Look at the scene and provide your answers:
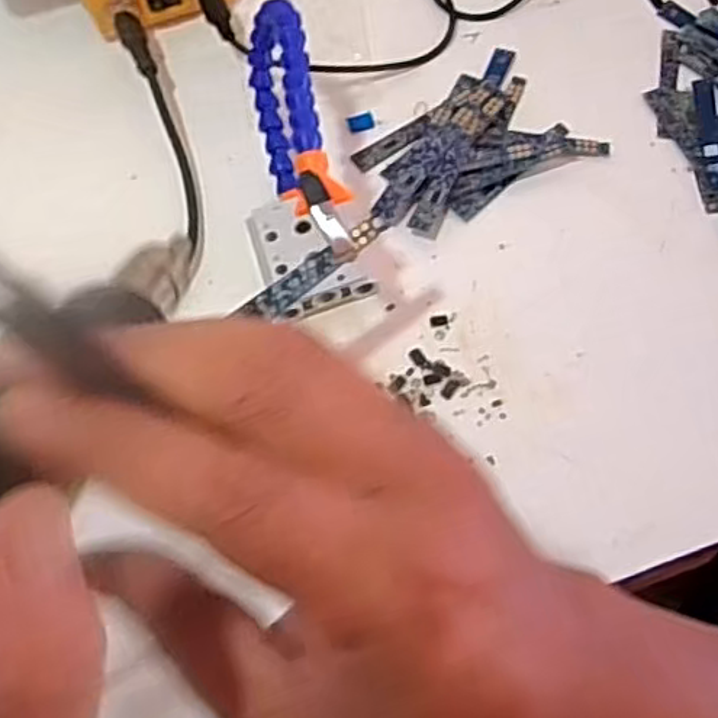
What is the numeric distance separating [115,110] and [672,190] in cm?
36.1

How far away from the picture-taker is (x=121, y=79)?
0.58 meters

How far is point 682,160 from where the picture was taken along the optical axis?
0.51m

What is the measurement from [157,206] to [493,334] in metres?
0.22

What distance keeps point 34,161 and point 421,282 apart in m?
0.25

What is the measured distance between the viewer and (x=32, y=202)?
0.55 metres

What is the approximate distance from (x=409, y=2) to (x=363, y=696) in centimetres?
50.2

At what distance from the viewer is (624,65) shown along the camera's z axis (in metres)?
0.55

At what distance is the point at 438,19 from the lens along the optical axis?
0.57 meters

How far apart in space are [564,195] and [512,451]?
164mm

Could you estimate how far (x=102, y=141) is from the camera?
1.862 feet

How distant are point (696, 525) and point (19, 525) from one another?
0.35 meters

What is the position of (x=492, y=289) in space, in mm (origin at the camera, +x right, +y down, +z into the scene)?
(78, -41, 493)

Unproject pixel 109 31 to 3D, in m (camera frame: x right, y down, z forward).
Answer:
(-0.161, -0.219, 0.582)

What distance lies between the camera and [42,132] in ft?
1.89

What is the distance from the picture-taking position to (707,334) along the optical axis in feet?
1.53

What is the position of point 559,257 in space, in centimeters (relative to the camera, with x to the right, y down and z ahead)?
(12.0, -6.1, 49.6)

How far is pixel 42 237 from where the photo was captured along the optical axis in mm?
545
